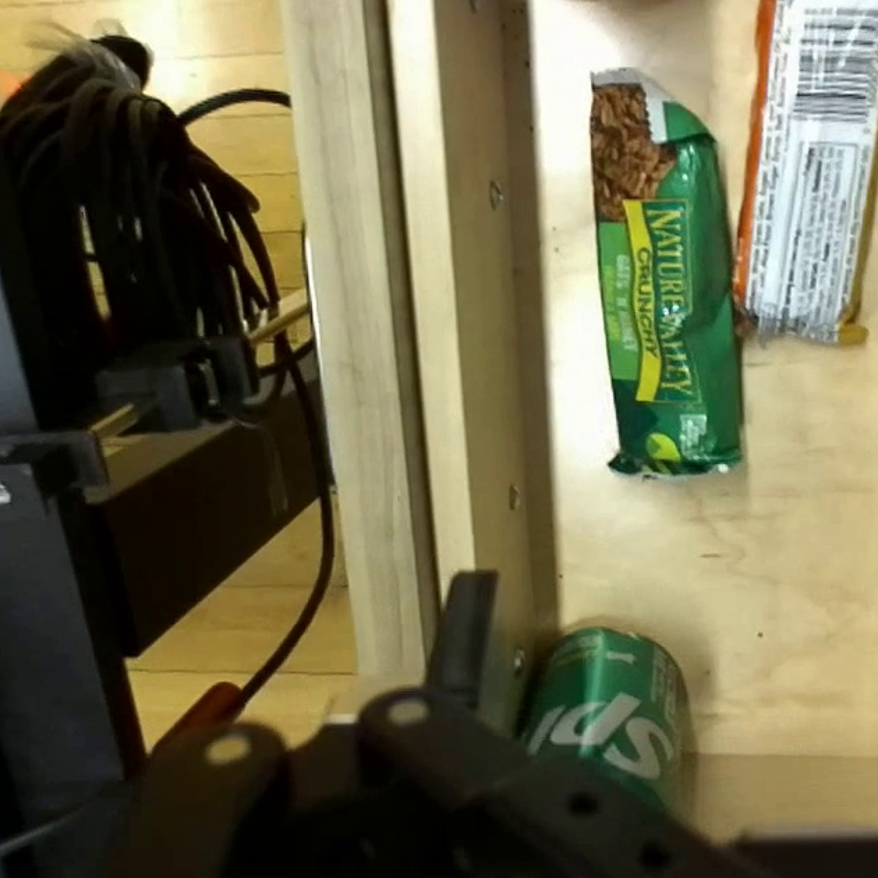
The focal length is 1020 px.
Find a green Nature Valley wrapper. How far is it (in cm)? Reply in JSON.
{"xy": [666, 294], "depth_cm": 32.3}
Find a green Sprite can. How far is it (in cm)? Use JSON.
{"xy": [611, 711], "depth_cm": 33.8}
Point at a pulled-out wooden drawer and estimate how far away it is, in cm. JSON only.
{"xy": [868, 558], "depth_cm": 37.9}
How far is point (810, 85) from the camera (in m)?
0.31
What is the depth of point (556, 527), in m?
0.39
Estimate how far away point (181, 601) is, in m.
0.53
